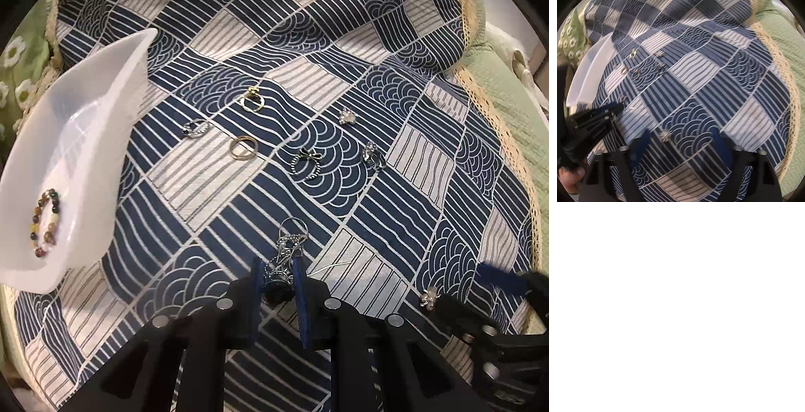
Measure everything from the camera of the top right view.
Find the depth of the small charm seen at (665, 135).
approximately 14.1 cm
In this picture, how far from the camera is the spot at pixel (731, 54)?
approximately 15.9 cm
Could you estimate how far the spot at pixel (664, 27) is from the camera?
approximately 23.9 cm
